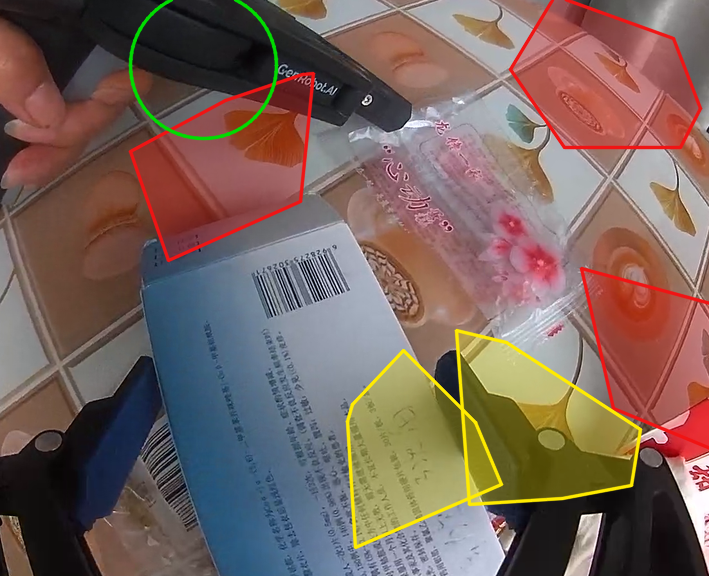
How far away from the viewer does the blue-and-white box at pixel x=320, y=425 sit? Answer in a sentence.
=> From the viewpoint of this photo, the blue-and-white box at pixel x=320, y=425 is 0.096 metres away.
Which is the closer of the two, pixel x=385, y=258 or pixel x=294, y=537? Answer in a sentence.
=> Checking pixel x=385, y=258 against pixel x=294, y=537, the one with less depth is pixel x=294, y=537.
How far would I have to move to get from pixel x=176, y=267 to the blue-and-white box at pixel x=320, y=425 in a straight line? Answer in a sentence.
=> In the real scene, pixel x=176, y=267 and the blue-and-white box at pixel x=320, y=425 are separated by 0.065 metres, point to point.
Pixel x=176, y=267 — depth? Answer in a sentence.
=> In this image, the depth of pixel x=176, y=267 is roughly 0.115 metres.
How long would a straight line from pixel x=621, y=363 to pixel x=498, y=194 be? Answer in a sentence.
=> Between pixel x=621, y=363 and pixel x=498, y=194, the distance is 0.108 metres.
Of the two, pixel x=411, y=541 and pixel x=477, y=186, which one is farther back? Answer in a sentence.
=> Of the pair pixel x=411, y=541 and pixel x=477, y=186, the one farther out is pixel x=477, y=186.
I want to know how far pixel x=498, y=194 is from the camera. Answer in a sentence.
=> From the lens, pixel x=498, y=194 is about 0.188 metres away.
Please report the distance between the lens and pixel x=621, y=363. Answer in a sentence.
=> Pixel x=621, y=363 has a depth from the camera of 0.164 metres.
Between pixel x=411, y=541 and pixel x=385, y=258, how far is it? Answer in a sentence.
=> Between pixel x=385, y=258 and pixel x=411, y=541, the distance is 0.114 metres.
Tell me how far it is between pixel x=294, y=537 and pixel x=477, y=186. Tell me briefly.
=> Straight-line distance, pixel x=294, y=537 to pixel x=477, y=186: 0.170 metres.
